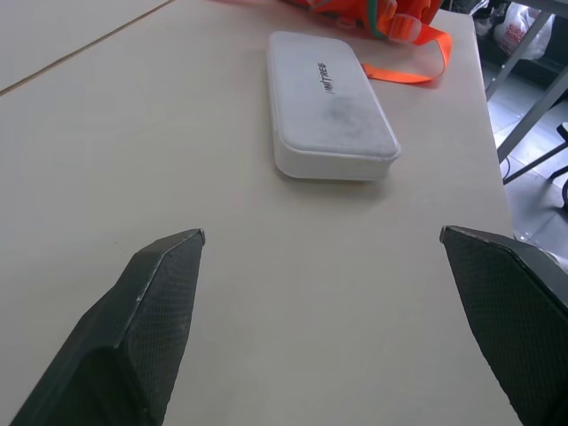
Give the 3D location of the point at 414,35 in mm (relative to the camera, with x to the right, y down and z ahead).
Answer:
(150, -206, 400)

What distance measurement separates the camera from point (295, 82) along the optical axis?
0.837ft

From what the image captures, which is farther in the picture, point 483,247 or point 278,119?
point 278,119

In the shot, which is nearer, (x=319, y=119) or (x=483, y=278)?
(x=483, y=278)

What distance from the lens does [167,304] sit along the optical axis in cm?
7.2

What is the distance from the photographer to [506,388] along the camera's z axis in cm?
7.2

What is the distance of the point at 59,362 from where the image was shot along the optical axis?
55 millimetres

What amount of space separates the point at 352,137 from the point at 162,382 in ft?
0.614

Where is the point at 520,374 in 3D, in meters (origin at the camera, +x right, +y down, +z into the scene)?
(0.046, 0.032, 0.068)

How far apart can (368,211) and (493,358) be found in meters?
0.152

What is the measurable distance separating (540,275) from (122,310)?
0.077 meters

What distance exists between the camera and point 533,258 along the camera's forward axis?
0.069m

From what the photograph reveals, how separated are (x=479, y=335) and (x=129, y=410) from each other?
7.7 cm

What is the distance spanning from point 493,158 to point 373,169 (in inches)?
6.03

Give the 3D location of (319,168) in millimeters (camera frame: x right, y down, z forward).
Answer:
(22, -29, 217)

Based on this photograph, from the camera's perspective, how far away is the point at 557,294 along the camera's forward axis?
0.061 m

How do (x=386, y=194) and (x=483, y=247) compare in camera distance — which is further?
(x=386, y=194)

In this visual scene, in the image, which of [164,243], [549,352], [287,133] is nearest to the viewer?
[549,352]

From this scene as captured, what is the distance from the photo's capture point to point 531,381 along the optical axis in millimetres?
65

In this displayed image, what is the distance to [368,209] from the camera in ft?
0.742

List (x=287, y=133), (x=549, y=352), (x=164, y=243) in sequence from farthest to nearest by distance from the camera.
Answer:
(x=287, y=133) > (x=164, y=243) > (x=549, y=352)

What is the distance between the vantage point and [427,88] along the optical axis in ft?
1.191
